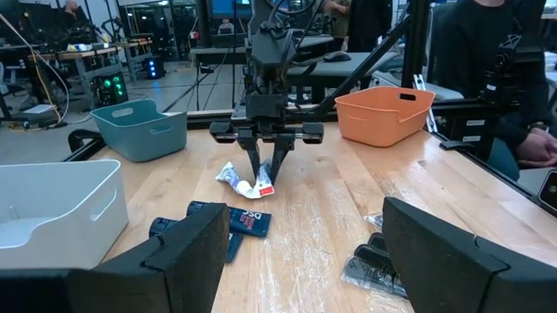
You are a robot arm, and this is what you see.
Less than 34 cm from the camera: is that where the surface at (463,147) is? no
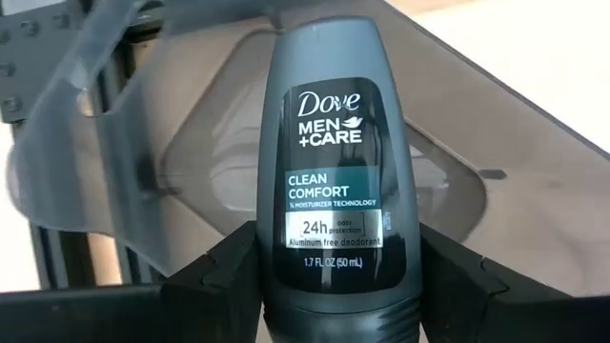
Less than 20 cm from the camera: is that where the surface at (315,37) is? yes
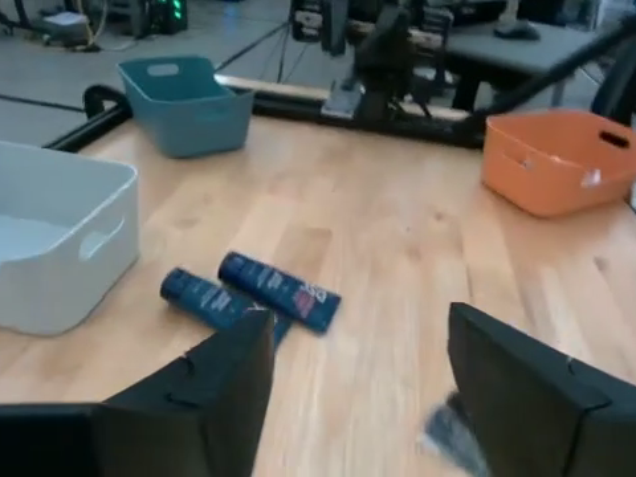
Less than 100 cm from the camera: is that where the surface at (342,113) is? yes
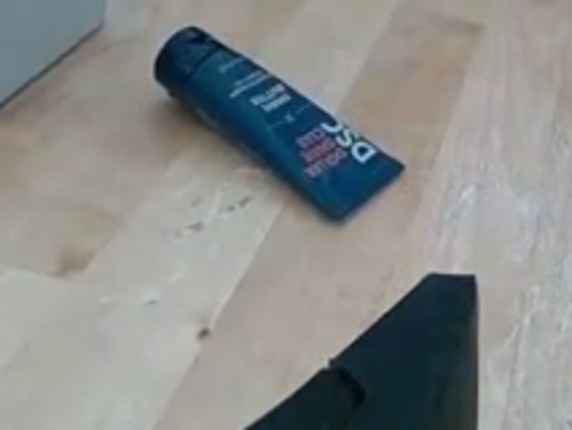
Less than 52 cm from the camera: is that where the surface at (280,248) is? yes
